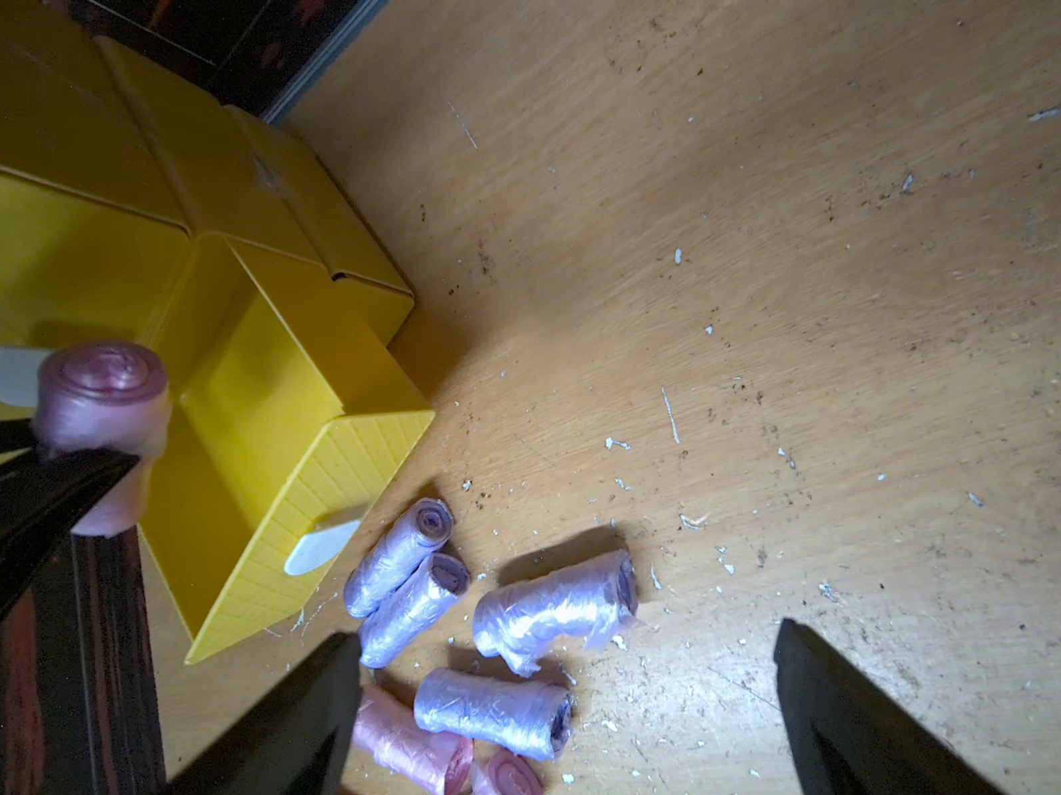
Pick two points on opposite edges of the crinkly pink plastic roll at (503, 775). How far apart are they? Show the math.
Real size ≈ 4.2 cm
Edges: (473, 775), (536, 775)
Size in pixels = 536 − 473 = 63 px
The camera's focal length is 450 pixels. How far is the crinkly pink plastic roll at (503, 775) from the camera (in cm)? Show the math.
Distance from the camera = focal length × real size ÷ size in pixels = 450 × 4.2 ÷ 63 = 30.0 cm
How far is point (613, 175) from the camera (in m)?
0.284
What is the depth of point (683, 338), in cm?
26.2
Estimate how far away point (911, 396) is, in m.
0.212
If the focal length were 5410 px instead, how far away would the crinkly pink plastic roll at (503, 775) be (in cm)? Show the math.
Distance from the camera = focal length × real size ÷ size in pixels = 5410 × 4.2 ÷ 63 = 360.7 cm
